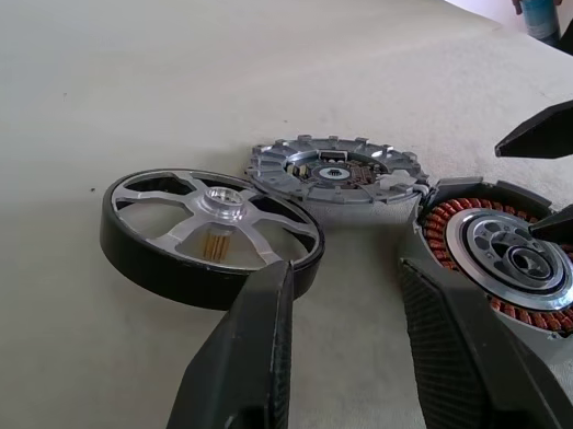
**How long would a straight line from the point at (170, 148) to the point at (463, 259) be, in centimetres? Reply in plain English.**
The point at (170, 148) and the point at (463, 259) are 16.2 cm apart.

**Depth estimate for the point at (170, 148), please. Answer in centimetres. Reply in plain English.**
The z-distance from the camera to the point at (170, 148) is 24.0 cm.

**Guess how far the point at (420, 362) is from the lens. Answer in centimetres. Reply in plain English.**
The point at (420, 362) sits 9.0 cm from the camera.

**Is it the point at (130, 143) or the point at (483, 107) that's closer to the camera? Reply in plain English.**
In this photo, of the point at (130, 143) and the point at (483, 107), the one closer to the camera is the point at (130, 143).

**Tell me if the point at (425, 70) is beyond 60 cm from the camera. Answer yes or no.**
no

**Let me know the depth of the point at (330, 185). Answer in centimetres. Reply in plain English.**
The image puts the point at (330, 185) at a depth of 20.9 cm.

